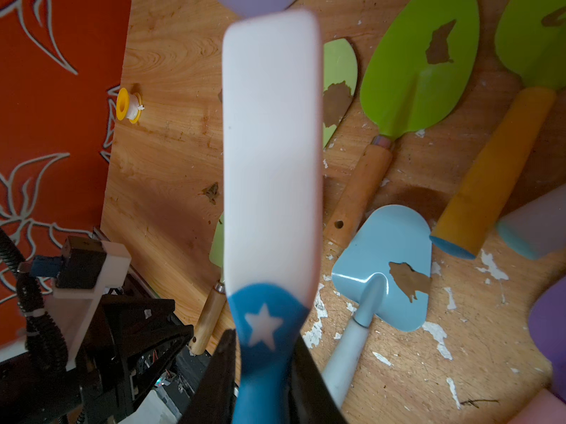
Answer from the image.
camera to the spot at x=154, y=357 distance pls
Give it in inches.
9.6 inches

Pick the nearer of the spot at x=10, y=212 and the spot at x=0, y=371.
The spot at x=0, y=371

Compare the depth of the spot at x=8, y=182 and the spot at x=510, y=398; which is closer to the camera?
The spot at x=510, y=398

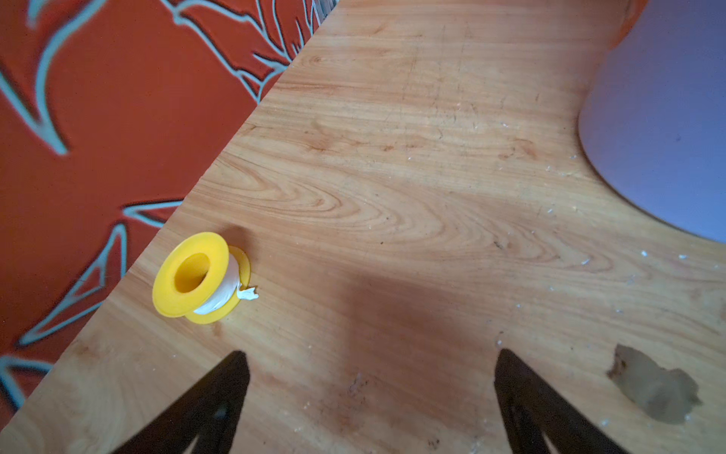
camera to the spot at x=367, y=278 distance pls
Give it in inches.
7.1 inches

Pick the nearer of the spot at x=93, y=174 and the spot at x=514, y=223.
The spot at x=514, y=223

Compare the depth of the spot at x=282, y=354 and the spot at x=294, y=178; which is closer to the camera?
The spot at x=282, y=354

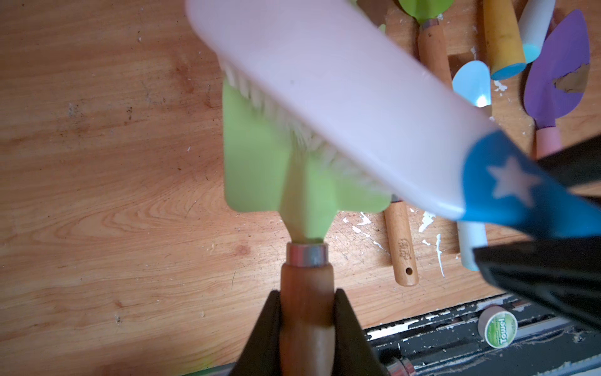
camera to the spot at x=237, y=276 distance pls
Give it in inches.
8.8 inches

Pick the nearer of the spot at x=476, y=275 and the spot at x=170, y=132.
The spot at x=170, y=132

